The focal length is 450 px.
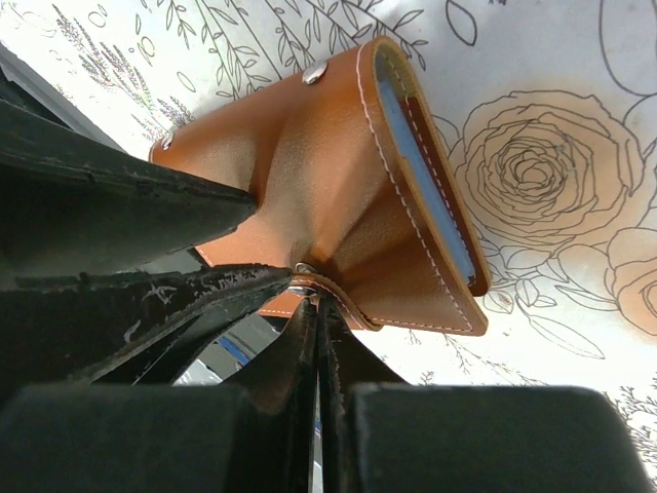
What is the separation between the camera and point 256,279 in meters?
0.109

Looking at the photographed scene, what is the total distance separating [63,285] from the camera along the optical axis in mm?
67

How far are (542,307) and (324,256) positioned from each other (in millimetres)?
60

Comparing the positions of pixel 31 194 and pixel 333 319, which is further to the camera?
pixel 333 319

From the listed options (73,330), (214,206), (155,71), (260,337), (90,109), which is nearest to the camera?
(73,330)

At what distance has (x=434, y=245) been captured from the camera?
10.2 centimetres

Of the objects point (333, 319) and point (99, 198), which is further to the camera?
point (333, 319)

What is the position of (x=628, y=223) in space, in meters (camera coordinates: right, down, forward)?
(0.061, -0.005, 0.091)

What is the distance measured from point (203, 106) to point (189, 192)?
1.83 inches

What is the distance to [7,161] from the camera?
0.073m

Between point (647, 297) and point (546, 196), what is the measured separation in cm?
3.2

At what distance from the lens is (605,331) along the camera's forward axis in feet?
0.363

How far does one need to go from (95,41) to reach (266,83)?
7.7 cm

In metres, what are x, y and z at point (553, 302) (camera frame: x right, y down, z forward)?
(0.058, 0.014, 0.114)

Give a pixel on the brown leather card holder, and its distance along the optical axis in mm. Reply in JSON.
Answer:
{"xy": [334, 195], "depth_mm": 111}

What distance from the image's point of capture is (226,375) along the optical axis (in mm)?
295

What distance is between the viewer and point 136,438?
0.031m

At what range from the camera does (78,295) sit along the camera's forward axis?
0.068m
